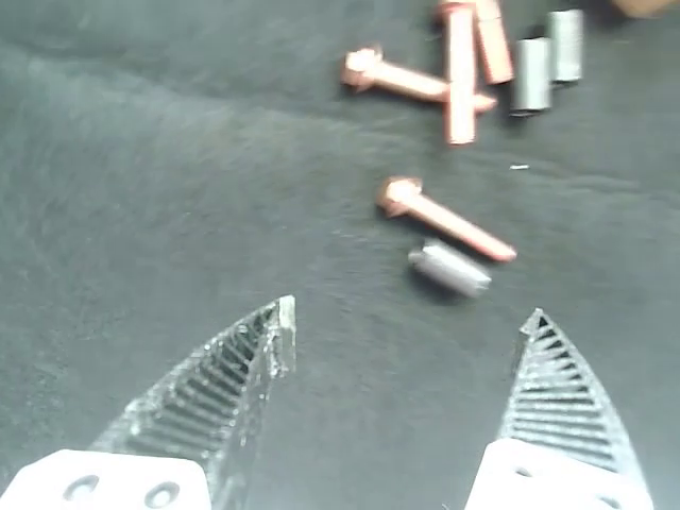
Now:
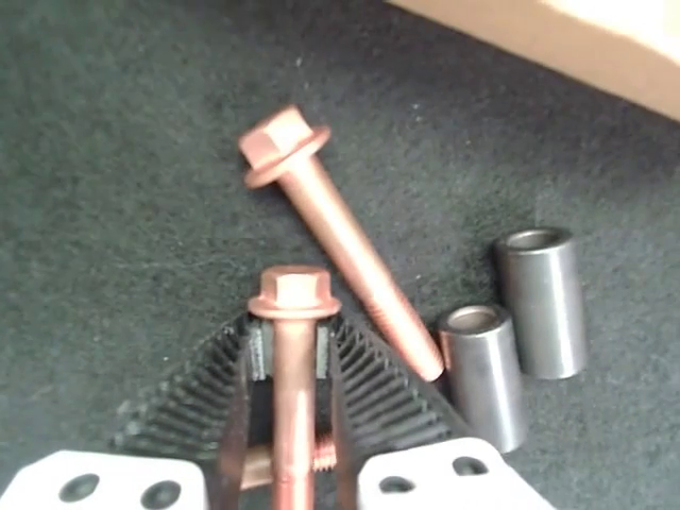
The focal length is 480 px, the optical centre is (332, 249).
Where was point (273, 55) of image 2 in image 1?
out of view
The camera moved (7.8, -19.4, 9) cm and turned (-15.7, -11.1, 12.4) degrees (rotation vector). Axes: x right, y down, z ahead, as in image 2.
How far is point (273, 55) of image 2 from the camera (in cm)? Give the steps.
In image 1: out of view, so can't triangulate
Depth by eye ≈ 11.6 cm
